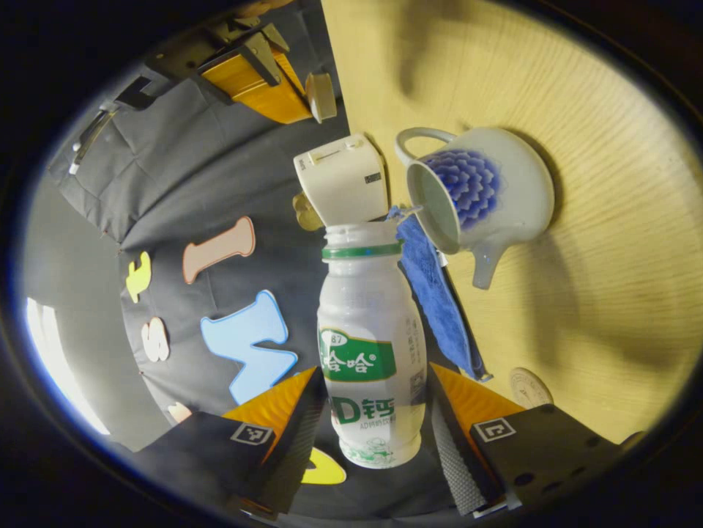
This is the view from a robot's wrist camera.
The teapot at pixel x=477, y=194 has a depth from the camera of nine centimetres.
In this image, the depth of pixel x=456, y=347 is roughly thirty-five centimetres.
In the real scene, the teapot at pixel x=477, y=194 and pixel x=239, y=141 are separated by sixty-seven centimetres, point to point.
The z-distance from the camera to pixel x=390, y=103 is twenty-four centimetres.
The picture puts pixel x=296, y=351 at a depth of fifty-eight centimetres.
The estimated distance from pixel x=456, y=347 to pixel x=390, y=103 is forty-four centimetres.
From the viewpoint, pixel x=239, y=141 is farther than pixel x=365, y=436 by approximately forty-three centimetres.
